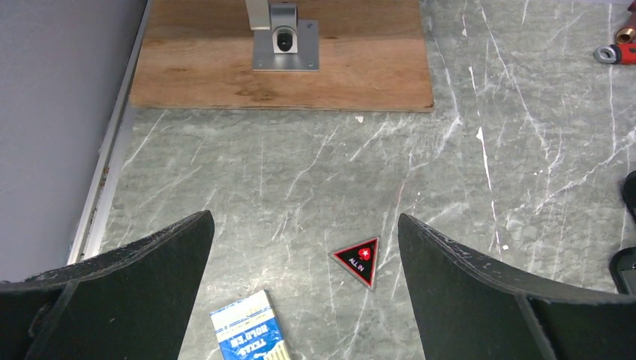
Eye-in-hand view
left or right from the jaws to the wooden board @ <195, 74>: left
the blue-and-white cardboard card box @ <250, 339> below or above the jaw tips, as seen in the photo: below
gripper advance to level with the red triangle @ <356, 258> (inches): 3.8
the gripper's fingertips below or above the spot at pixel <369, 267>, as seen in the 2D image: above
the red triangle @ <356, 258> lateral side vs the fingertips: right
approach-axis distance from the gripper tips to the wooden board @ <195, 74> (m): 0.341
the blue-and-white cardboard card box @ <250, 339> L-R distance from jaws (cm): left 6.6
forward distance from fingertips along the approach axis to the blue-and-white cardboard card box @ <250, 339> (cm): 0.7
